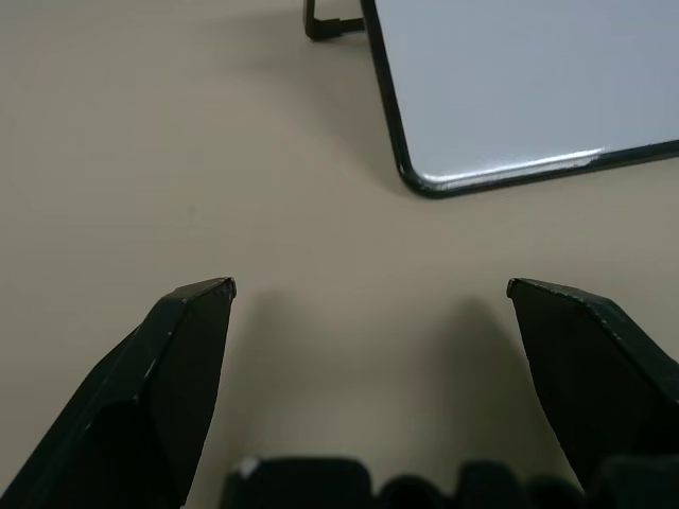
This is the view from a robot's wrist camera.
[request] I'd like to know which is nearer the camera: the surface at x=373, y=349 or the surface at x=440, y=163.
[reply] the surface at x=373, y=349
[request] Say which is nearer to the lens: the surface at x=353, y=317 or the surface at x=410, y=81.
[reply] the surface at x=353, y=317
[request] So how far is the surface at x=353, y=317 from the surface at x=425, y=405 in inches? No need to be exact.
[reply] approximately 1 inch
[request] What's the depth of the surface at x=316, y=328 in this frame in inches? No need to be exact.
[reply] approximately 4 inches
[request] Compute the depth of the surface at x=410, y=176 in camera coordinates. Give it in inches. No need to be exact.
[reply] approximately 5 inches
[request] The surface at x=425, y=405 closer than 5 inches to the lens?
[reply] yes
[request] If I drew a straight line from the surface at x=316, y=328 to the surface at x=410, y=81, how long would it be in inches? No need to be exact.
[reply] approximately 4 inches
